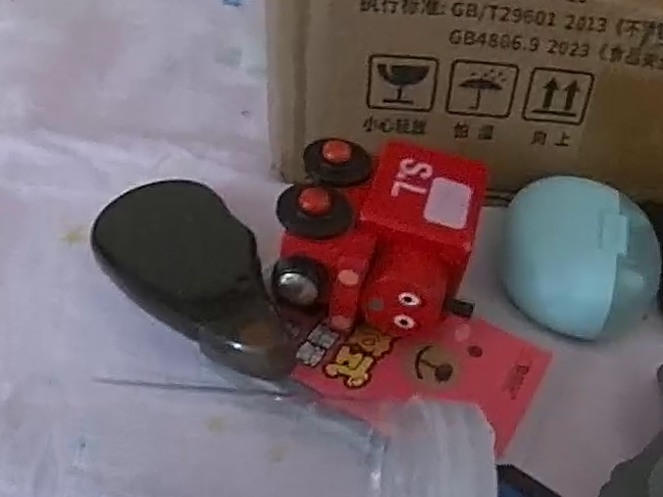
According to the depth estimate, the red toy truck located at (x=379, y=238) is 18.1 centimeters from the camera.
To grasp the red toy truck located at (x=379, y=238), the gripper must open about 4.5 centimeters.
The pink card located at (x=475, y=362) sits 18.5 centimeters from the camera.
